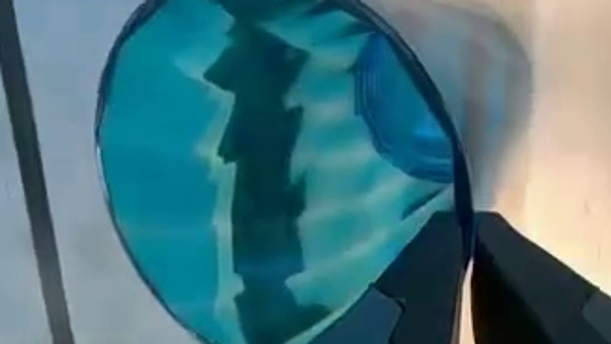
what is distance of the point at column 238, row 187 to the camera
14.1 centimeters from the camera.
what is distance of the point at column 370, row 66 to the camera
14.0 centimeters from the camera.
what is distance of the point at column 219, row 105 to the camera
13.5 centimeters from the camera.
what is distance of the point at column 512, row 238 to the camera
8.9 centimeters from the camera.
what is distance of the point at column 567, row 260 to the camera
21.4 centimeters from the camera.
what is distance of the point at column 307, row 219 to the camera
14.2 centimeters from the camera.
